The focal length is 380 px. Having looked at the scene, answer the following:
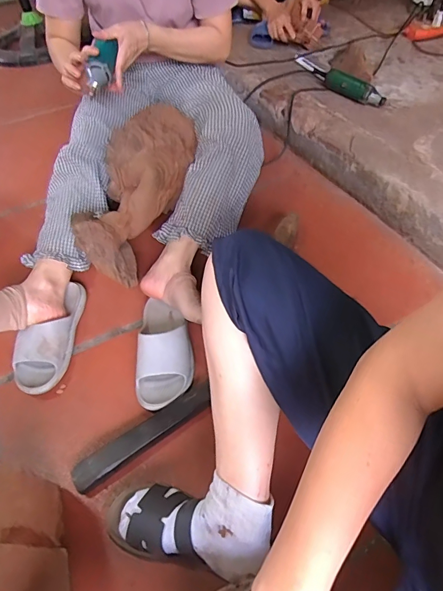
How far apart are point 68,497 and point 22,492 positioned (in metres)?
0.115

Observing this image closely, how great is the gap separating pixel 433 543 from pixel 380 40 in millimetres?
1625

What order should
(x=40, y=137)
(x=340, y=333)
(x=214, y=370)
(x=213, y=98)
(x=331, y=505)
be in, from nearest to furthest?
(x=331, y=505)
(x=340, y=333)
(x=214, y=370)
(x=213, y=98)
(x=40, y=137)

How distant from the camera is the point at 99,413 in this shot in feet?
2.257

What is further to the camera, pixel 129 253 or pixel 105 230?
pixel 129 253

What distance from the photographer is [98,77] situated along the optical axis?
78.1 centimetres

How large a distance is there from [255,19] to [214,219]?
1164 mm

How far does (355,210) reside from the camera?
97.7 centimetres

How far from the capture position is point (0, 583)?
0.416 metres

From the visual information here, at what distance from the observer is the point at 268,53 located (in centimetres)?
145.3

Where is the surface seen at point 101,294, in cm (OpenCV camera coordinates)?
(-26.9, -0.2, 85.3)

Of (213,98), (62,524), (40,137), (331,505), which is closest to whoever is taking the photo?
(331,505)

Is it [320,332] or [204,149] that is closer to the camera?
[320,332]

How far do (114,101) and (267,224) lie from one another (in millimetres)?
518

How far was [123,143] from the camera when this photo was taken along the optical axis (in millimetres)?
828

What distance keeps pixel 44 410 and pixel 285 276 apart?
52.3 centimetres

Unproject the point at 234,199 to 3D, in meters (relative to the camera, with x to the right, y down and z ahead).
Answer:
(0.028, -0.217, 0.865)

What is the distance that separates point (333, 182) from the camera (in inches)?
41.15

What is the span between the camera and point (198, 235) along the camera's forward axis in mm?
797

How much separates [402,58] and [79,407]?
1.525m

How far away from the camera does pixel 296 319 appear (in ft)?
1.509

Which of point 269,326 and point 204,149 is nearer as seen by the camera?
point 269,326

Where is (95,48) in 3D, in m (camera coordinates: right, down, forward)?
(-0.255, -0.497, 0.769)
